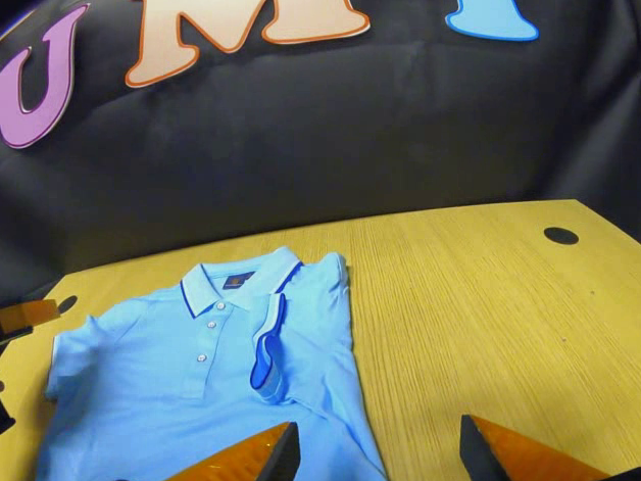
**Question:** Give me the depth of the point at (627, 447).
**Answer:** Somewhere near 4.3 inches.

**Question:** the point at (389, 348) vs the point at (338, 89), which is further away
**Answer:** The point at (338, 89), it's more distant.

**Question:** is the camera less than 6 inches away from the point at (583, 78)
**Answer:** No

